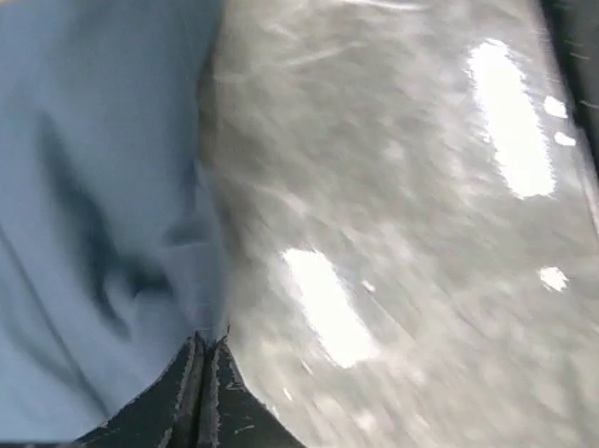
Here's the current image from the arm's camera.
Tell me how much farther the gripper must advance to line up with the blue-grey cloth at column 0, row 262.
81 mm
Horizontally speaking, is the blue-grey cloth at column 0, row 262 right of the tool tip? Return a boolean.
False
